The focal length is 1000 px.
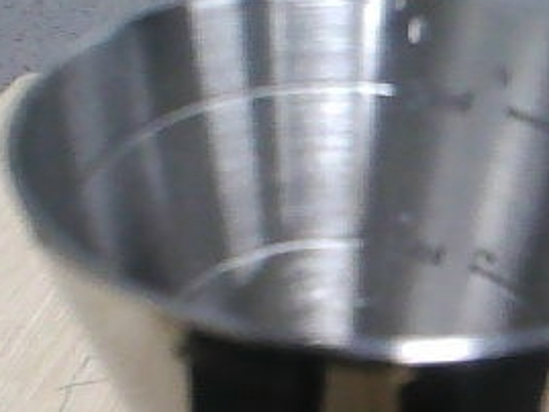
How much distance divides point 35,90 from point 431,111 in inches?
1.43

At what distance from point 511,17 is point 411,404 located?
44 millimetres

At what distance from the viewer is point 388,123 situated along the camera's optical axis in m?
0.09

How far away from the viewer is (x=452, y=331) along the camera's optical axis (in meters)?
0.10

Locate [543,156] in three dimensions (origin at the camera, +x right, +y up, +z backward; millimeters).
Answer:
(23, 4, -85)

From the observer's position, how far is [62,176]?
0.07 meters

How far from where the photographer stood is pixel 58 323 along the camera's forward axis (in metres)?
0.22

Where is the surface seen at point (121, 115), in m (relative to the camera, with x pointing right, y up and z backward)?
(-0.012, 0.007, -0.078)

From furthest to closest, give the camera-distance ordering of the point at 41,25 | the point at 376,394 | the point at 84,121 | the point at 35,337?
the point at 41,25
the point at 35,337
the point at 84,121
the point at 376,394

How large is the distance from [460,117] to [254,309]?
0.03m

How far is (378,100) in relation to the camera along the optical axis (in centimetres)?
9.0

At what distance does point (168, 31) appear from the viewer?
0.08 meters

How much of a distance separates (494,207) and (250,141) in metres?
0.02

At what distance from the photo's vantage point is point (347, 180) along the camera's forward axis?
93 millimetres

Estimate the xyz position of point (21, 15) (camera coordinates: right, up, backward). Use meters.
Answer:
(-0.097, 0.074, -0.400)

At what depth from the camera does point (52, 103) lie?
70 mm

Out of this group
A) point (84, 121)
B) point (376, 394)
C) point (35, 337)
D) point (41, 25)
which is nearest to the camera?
point (376, 394)

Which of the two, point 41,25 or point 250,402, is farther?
point 41,25

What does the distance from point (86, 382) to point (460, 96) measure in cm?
13.9

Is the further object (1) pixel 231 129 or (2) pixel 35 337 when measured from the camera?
(2) pixel 35 337

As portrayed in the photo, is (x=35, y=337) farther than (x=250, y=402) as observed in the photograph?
Yes

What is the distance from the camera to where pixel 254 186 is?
3.57 inches
